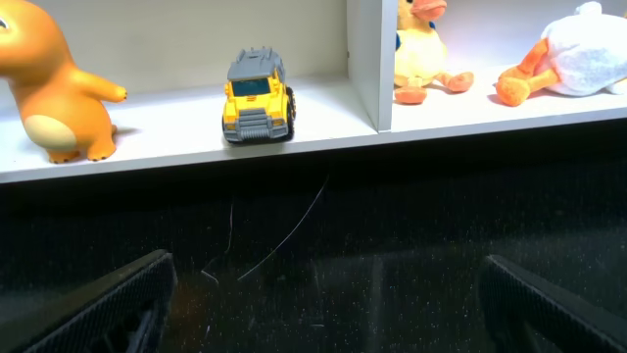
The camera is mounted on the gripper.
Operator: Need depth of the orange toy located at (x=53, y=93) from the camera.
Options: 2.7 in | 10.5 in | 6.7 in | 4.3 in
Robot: 10.5 in
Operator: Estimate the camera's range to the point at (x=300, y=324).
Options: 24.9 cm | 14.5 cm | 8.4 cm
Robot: 24.9 cm
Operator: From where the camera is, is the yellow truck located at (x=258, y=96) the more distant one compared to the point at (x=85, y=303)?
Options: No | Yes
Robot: Yes
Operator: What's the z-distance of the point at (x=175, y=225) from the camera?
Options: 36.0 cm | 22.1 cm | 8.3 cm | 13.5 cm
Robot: 36.0 cm
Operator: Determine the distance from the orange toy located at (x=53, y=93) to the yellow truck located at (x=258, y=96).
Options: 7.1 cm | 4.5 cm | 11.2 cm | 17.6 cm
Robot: 17.6 cm
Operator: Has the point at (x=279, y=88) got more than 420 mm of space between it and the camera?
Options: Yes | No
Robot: No
